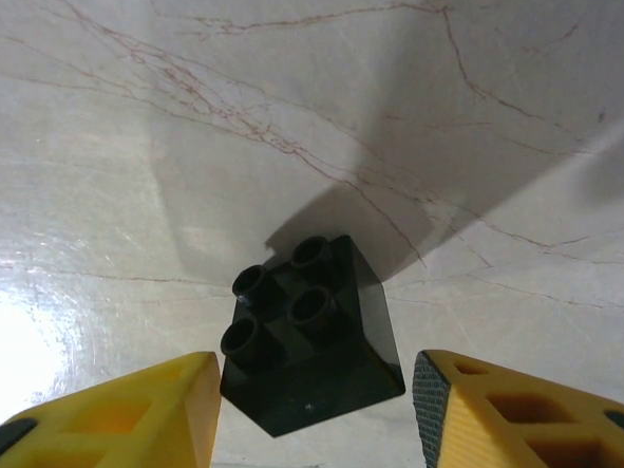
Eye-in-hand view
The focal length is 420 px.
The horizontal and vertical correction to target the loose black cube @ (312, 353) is 0.001 m left and 0.017 m up.
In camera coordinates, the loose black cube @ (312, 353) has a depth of 0.075 m.
